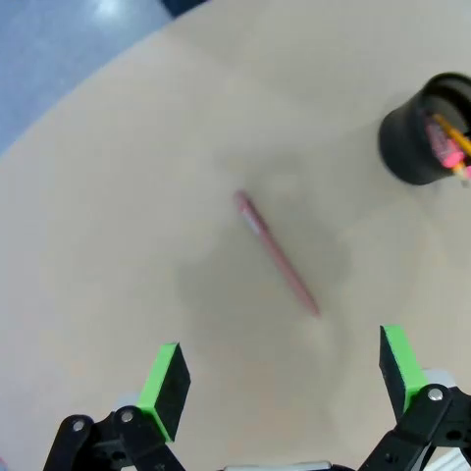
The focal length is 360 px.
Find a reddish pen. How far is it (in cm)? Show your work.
Position in the image: (240, 198)
Endpoints: (236, 191), (315, 315)
Apparent span = √((315 - 236)² + (315 - 191)²) = 147 px
True span ≈ 14.1 cm
Depth = focal length · true span / apparent span = 360 · 14.1 / 147 = 34.5 cm
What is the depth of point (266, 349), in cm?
34.4
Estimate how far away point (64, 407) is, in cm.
34.1
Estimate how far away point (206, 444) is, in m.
0.349
